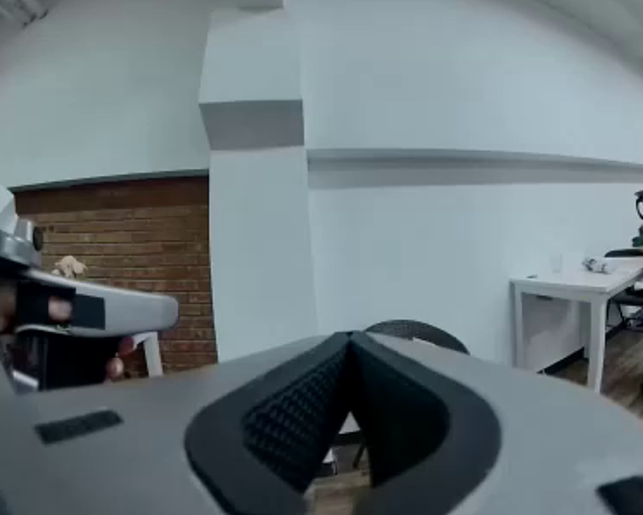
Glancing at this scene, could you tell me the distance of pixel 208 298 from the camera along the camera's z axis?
4.024 feet

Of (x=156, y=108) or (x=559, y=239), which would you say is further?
(x=559, y=239)

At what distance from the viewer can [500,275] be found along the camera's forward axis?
4.330 feet

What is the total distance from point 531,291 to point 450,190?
0.725 metres

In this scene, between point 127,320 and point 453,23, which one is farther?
point 453,23

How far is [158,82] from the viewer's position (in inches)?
40.91

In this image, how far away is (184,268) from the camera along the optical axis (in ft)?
3.992

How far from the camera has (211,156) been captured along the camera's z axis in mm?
1017

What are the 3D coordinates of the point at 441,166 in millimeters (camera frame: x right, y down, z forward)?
(661, -485, 1275)

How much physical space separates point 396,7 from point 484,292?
1782 millimetres

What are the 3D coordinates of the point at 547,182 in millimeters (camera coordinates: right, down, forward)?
(1519, -448, 1337)

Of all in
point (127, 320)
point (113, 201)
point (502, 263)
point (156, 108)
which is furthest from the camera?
point (502, 263)

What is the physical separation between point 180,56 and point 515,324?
7.932 ft

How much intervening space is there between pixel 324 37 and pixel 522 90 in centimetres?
129.7

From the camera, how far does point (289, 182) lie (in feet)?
3.419

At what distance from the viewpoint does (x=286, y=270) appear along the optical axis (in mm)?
1053

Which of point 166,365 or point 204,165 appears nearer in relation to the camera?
point 204,165

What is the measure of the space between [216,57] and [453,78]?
1227mm

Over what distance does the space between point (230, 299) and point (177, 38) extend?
1401 millimetres

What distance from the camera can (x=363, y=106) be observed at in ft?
3.545

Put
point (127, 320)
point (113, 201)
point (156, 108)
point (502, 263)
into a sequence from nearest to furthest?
point (127, 320)
point (156, 108)
point (113, 201)
point (502, 263)

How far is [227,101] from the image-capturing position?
33.74 inches

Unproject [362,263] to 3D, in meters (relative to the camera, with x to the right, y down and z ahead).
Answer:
(0.195, 0.032, 1.257)
